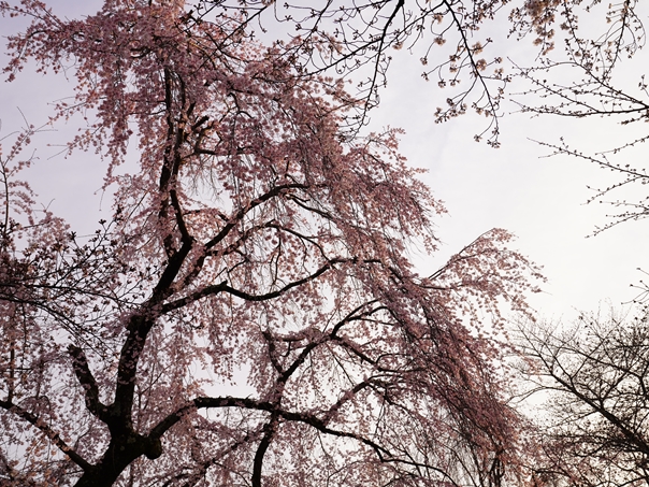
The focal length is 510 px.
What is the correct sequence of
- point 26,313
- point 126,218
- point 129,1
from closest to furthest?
1. point 26,313
2. point 129,1
3. point 126,218

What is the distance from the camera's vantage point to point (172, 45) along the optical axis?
538 centimetres

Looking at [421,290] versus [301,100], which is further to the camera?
[421,290]

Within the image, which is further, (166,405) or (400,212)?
(166,405)

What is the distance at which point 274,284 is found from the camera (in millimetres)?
7894

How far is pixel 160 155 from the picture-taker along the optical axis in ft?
25.0

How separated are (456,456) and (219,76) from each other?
585cm

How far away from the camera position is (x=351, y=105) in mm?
3813

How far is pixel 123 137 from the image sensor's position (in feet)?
21.7

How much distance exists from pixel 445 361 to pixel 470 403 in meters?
0.75

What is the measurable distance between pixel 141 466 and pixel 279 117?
8149 millimetres

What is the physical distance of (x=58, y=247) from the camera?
4.13 m

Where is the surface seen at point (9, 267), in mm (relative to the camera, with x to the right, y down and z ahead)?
(-2452, 184, 4007)

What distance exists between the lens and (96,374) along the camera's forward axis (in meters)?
7.87

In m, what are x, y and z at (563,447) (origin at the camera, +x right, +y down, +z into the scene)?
(4.00, 3.42, 8.54)

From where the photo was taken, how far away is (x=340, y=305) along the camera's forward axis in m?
8.41

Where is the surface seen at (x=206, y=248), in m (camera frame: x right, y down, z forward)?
(-1.72, 0.08, 7.53)

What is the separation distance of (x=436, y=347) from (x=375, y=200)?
2.12 metres

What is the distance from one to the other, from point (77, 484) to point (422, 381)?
4.47 metres

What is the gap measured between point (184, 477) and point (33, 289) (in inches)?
213

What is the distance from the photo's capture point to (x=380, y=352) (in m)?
8.46

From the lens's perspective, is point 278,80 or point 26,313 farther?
point 26,313

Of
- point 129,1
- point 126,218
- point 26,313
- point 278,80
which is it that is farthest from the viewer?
point 126,218
